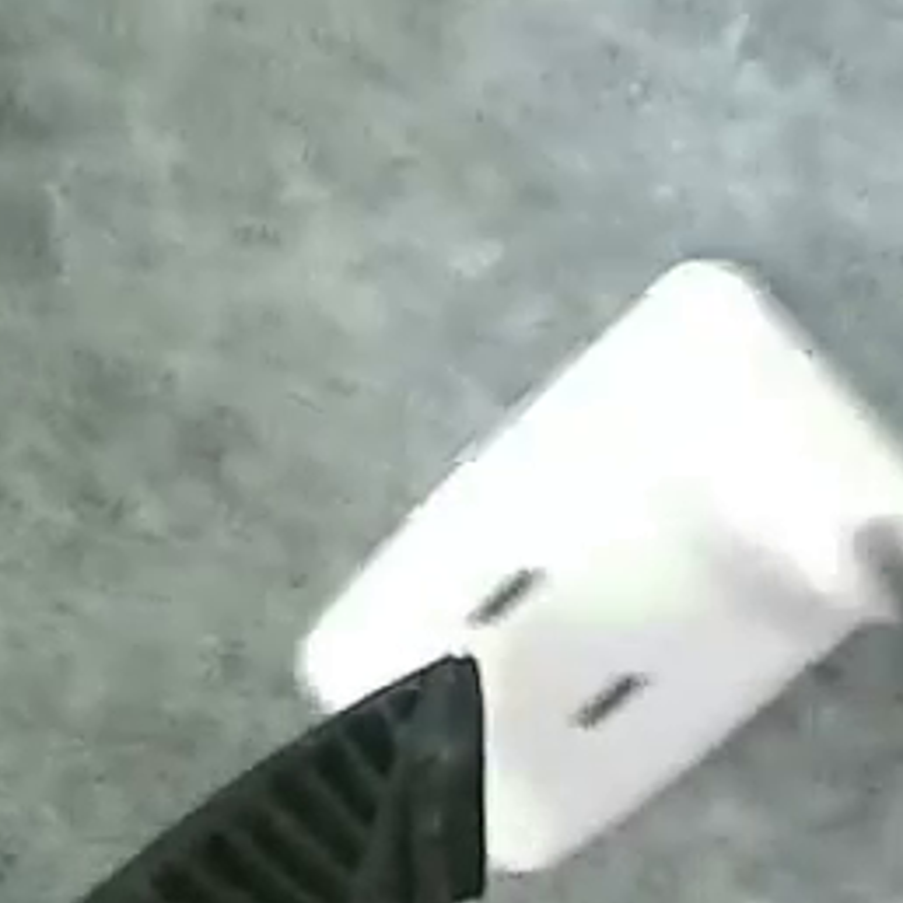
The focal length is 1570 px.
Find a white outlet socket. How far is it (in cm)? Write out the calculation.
Location: (642, 533)
Endpoints: (487, 436), (743, 723)
Span in pixels = sqrt((743 - 487)^2 + (723 - 436)^2) = 385 px
Physical span ≈ 3.6 cm
Distance = focal length * physical span / span in pixels = 1570 * 3.6 / 385 = 14.7 cm
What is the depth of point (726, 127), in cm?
13.9
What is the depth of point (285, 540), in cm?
14.7
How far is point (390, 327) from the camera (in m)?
0.143
